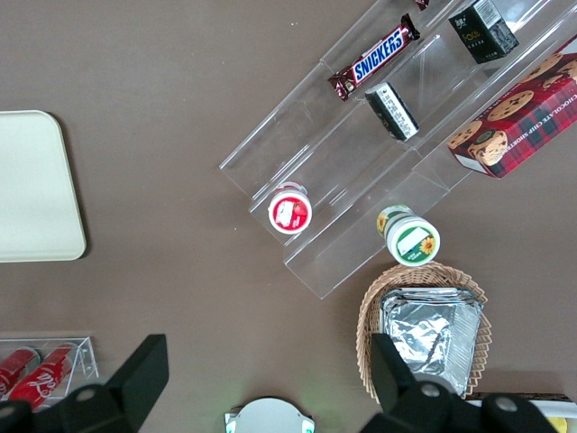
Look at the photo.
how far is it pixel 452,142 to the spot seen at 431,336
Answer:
33.6 centimeters
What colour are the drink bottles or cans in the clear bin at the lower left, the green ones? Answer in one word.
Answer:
Red
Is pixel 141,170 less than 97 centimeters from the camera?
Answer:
Yes
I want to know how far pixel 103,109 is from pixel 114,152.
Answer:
6.8 centimeters
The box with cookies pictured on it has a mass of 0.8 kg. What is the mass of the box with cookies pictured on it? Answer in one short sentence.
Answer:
Its mass is 0.8 kg.
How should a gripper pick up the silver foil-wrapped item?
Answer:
Gently, to avoid tearing the foil.
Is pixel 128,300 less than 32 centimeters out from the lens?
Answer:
No
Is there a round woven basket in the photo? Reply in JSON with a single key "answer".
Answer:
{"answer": "yes"}
